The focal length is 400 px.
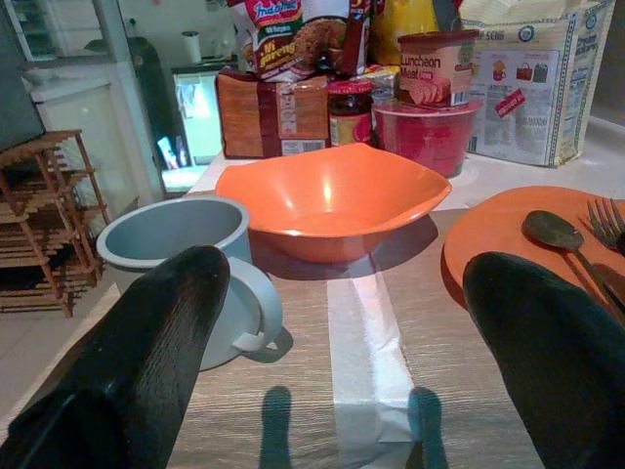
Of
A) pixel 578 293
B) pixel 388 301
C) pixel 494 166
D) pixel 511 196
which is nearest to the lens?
pixel 578 293

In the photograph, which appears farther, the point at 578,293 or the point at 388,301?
the point at 388,301

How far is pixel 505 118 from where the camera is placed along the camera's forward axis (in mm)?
503

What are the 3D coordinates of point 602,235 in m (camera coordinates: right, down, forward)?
(0.231, 0.002, 0.323)

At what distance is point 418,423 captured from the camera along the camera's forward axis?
0.719ft

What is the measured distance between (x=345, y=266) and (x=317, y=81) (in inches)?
12.43

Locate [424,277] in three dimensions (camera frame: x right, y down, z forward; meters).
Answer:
(0.082, 0.033, 0.306)

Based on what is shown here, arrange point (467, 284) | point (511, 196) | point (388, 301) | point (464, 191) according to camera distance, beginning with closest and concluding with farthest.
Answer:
1. point (467, 284)
2. point (388, 301)
3. point (511, 196)
4. point (464, 191)

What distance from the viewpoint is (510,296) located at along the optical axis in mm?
85

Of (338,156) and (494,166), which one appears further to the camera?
(494,166)

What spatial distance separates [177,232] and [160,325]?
0.667 feet

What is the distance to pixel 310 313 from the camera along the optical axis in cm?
27.7

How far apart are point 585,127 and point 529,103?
0.09 meters

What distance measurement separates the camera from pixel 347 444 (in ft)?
0.74

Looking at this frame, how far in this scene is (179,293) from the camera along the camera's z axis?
77mm

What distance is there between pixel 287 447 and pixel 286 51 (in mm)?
474

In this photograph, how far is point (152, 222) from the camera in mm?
253

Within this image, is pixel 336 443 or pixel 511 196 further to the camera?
pixel 511 196

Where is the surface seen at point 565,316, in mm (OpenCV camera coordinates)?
(43, 14, 69)

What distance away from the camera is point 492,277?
91 millimetres

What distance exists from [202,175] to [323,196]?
232 mm

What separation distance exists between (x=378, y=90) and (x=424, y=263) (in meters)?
0.29

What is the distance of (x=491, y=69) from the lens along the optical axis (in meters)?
0.49
